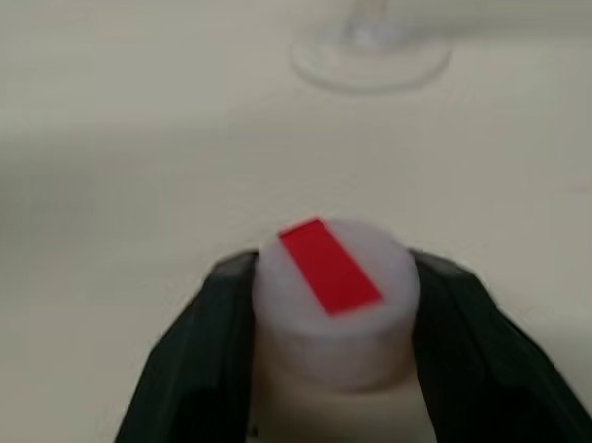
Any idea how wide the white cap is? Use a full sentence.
A grasp on the white cap requires a jaw opening of about 3.2 cm.

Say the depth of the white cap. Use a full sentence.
The white cap lies at roughly 7.7 cm from the camera.

